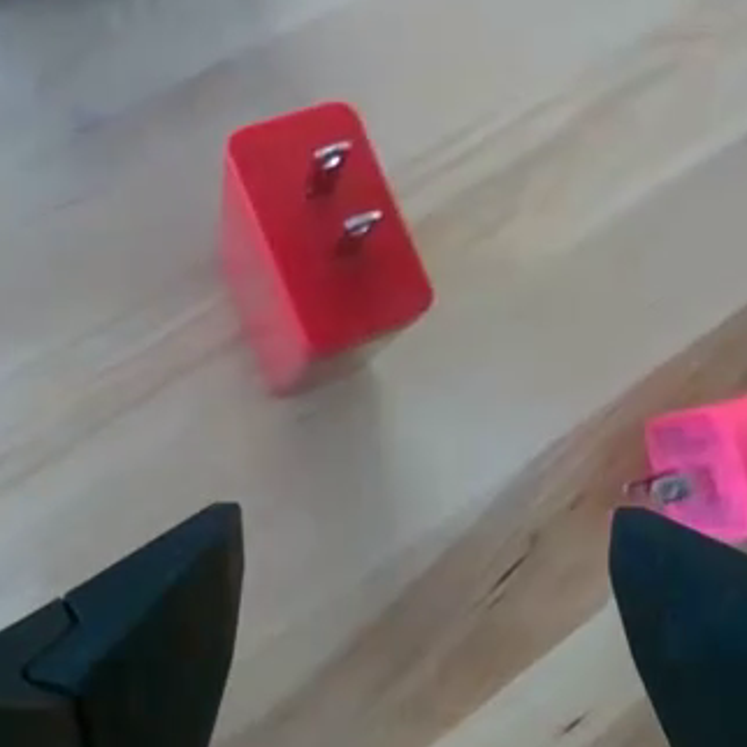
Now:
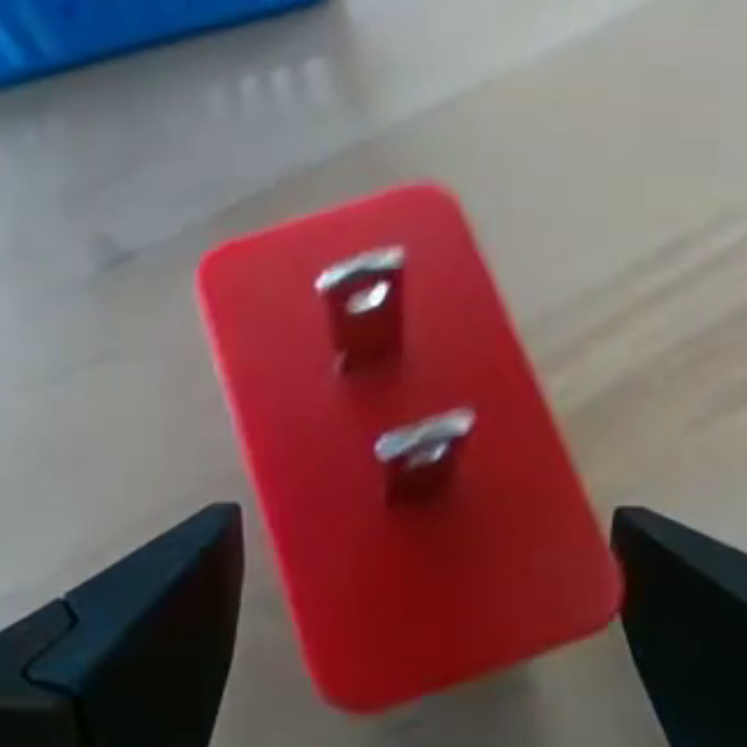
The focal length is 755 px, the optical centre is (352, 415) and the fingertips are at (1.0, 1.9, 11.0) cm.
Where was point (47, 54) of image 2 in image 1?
out of view
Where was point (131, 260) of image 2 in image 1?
[99, 127]
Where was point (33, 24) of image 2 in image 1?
out of view
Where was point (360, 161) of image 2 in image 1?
[260, 62]
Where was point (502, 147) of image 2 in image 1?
[353, 58]
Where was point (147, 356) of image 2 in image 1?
[121, 197]
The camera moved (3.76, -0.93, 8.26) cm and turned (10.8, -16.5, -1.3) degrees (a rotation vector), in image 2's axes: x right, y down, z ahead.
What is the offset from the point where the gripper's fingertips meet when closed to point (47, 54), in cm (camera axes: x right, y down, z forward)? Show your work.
In image 1: out of view, so can't triangulate
Depth by eye: about 14.0 cm
Right of the camera = (x - centre x) * depth / focal length = (47 - 352) * 14.0 / 755 = -5.7 cm
Down from the camera = (y - centre y) * depth / focal length = (54 - 415) * 14.0 / 755 = -6.7 cm
From the fingertips = (right, down, depth) - fingertips = (-5.7, -6.7, 14.0) - (1.0, 1.9, 11.0) = (-6.7, -8.6, 3.0) cm
Between the fingers? no
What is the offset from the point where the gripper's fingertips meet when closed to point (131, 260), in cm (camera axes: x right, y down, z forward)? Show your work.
In image 1: (99, 127)
Lens distortion: small
With the camera's turn undone = (99, 127) rotated by (-10.8, 16.5, 1.3) degrees = (337, 289)
Parallax in x = 337 - 131 = 206 px
Pixels from centre = 337 - 352 = -15 px
Depth = (focal length * move right - pixels from centre * move ahead) / parallax = (755 * 3.76 - (-15) * 8.26) / 206 = (2838.8 - (-123.9)) / 206 = 2962.7 / 206 = 14.4 cm
Right of the camera = (x - centre x) * depth / focal length = (131 - 352) * 14.4 / 755 = -4.2 cm
Down from the camera = (y - centre y) * depth / focal length = (260 - 415) * 14.4 / 755 = -3.0 cm
From the fingertips = (right, down, depth) - fingertips = (-4.2, -3.0, 14.4) - (1.0, 1.9, 11.0) = (-5.2, -4.9, 3.4) cm
Between the fingers? no
